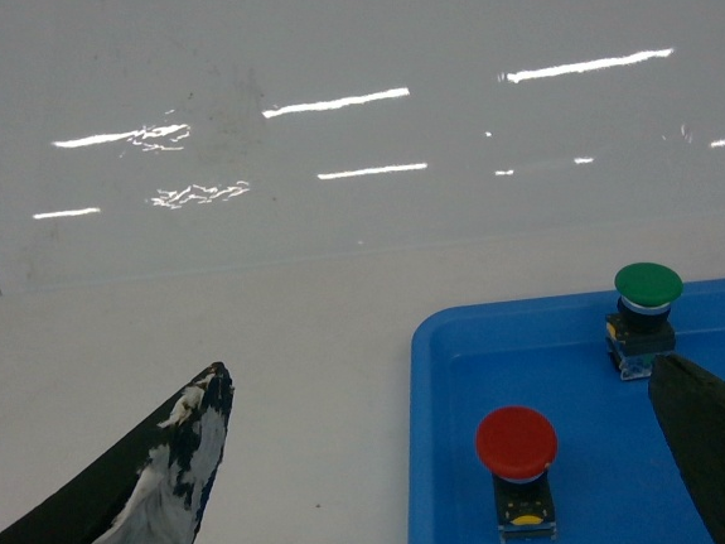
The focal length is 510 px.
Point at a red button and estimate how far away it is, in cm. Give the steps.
Location: (516, 439)
Edge pixels: (475, 443), (556, 443)
Apparent size = 556 - 475 = 81 px
Actual size ≈ 3.7 cm
Distance from the camera = focal length · actual size / apparent size = 510 · 3.7 / 81 = 23.3 cm
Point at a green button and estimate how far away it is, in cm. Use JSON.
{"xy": [649, 285], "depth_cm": 30.7}
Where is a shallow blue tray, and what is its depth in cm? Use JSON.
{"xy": [532, 352], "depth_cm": 37.6}
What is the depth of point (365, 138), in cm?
52.5
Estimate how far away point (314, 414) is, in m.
0.369
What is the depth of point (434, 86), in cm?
50.6
